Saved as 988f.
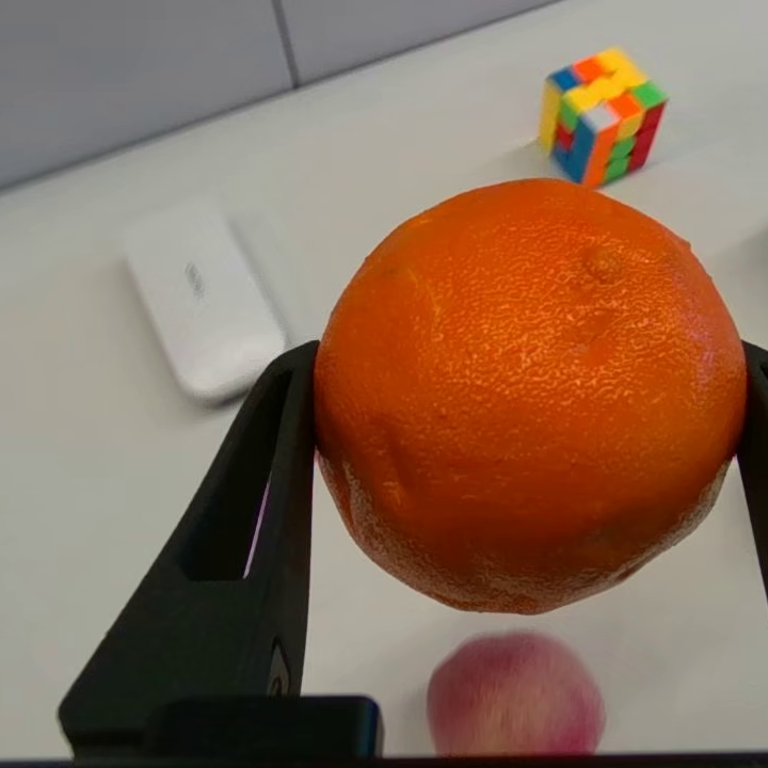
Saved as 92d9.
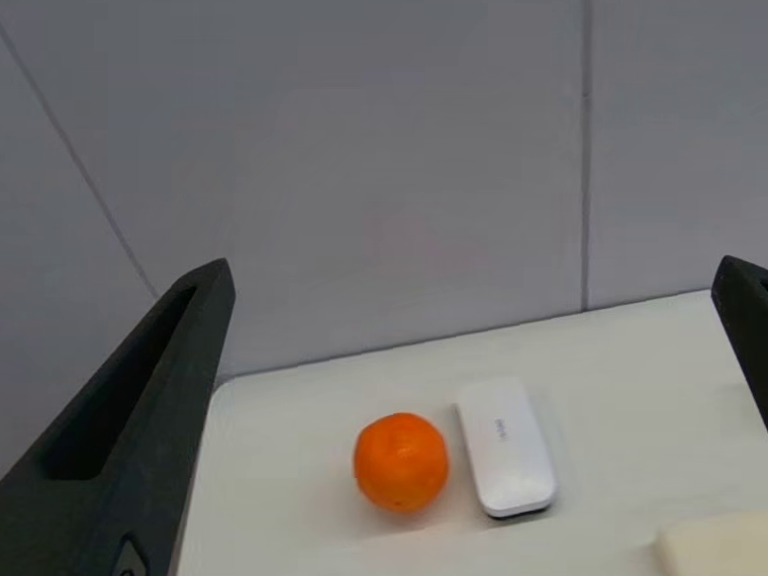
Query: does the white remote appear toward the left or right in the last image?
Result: right
